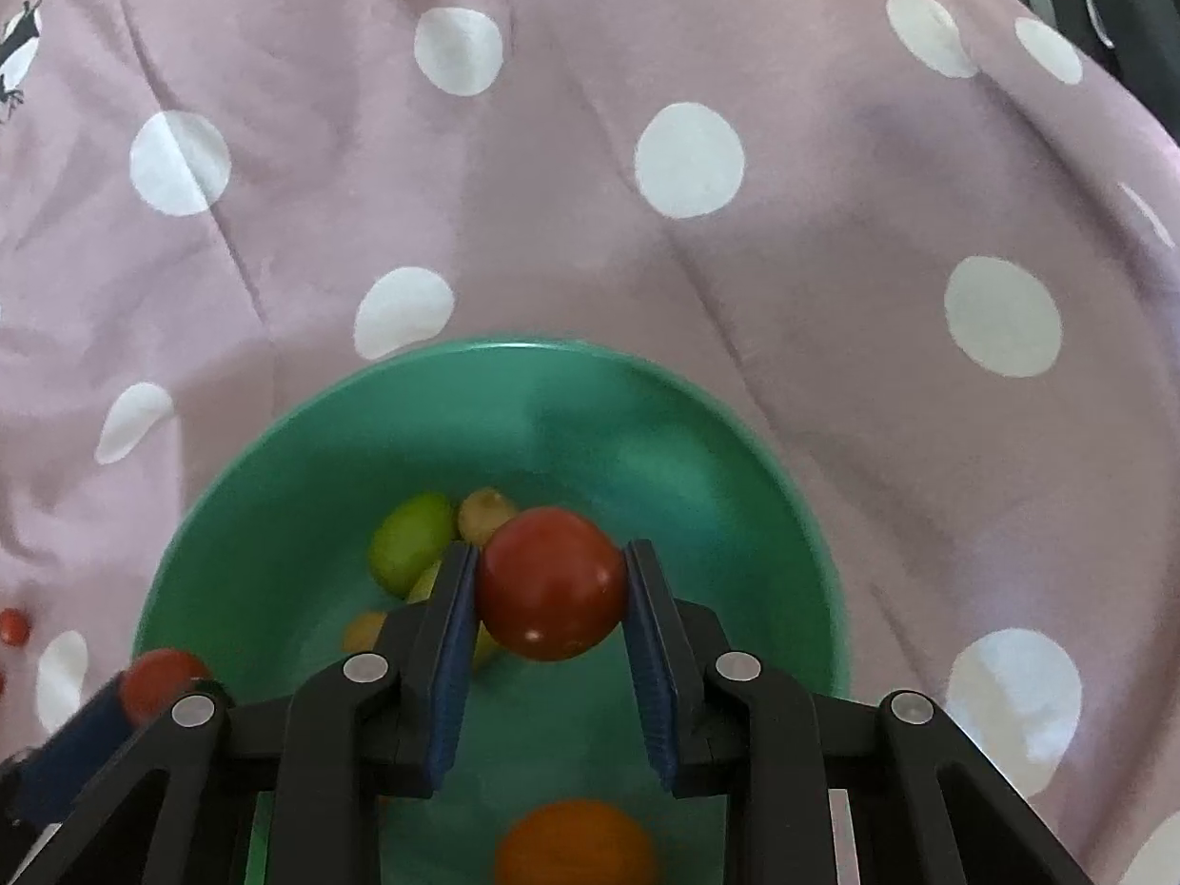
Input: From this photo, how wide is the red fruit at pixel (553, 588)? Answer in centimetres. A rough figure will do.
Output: About 3 centimetres, judging by the image.
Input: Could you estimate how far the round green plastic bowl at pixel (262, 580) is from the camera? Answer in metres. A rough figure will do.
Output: About 0.19 metres from the camera.
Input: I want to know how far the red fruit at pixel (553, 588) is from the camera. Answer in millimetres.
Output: It's about 101 millimetres away.
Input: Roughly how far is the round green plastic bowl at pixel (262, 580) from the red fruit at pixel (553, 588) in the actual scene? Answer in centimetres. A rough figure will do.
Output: Roughly 15 centimetres.
